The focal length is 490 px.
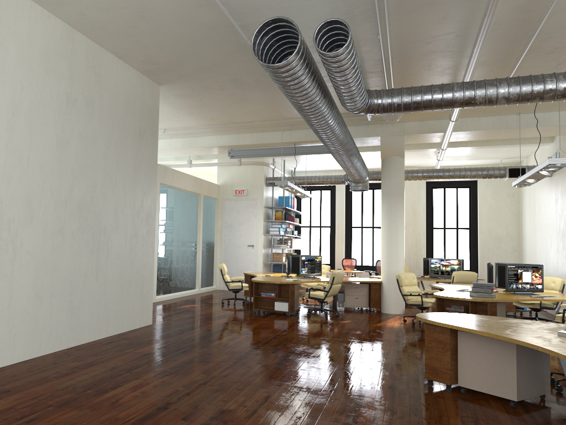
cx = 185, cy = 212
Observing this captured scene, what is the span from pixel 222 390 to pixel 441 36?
5.57 metres

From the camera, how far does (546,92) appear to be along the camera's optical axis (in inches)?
236

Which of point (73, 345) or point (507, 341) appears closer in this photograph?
point (507, 341)

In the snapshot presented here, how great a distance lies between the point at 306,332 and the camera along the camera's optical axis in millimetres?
8535

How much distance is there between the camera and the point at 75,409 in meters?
4.31

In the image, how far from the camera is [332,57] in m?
4.91

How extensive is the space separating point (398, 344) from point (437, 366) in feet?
8.42

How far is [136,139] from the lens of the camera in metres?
8.46

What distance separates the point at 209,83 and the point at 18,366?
19.1ft

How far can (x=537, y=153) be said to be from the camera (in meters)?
13.8

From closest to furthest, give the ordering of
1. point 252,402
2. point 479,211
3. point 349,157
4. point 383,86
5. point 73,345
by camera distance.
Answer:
point 252,402 < point 73,345 < point 383,86 < point 349,157 < point 479,211

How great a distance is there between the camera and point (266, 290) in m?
11.0

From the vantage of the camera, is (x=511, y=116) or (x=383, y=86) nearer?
(x=383, y=86)

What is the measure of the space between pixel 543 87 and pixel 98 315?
6.63 m

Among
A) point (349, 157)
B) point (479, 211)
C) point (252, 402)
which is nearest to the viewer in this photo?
point (252, 402)

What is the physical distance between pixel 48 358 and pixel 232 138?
8.44 m

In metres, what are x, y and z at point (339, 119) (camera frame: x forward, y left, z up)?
(7.76, -2.44, 1.47)

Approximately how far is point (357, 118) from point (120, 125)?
594cm

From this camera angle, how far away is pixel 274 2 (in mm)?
5967

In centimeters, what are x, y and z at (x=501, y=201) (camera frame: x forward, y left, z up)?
(1633, -1054, 38)

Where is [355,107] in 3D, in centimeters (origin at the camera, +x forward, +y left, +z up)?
(660, -230, 142)

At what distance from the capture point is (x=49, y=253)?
6.40 meters
